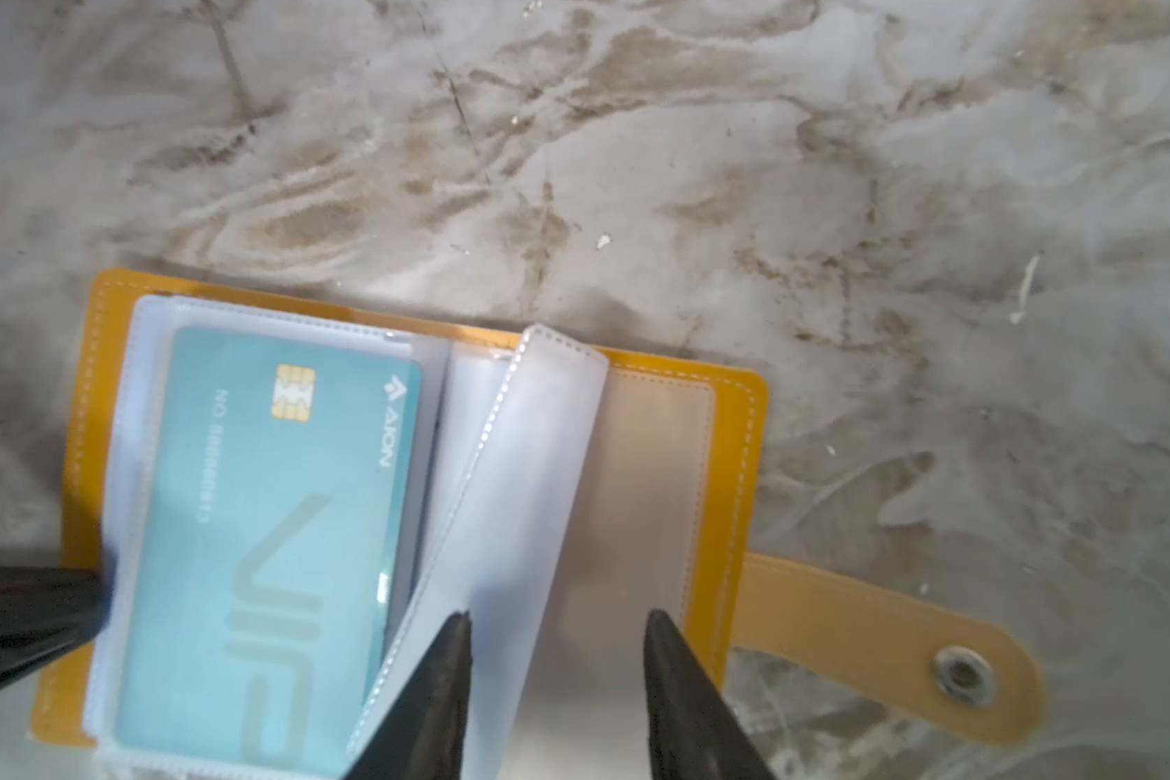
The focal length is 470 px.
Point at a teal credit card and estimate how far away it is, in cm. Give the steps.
Location: (288, 421)
Edges: (143, 534), (392, 571)
Apparent span = √((392 - 143)² + (571 - 534)²) = 252 px
Actual span ≈ 5.4 cm
Distance from the camera = focal length · actual span / apparent span = 470 · 5.4 / 252 = 10.1 cm
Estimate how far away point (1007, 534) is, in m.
0.12
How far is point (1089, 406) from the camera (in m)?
0.12
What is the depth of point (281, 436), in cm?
10.2
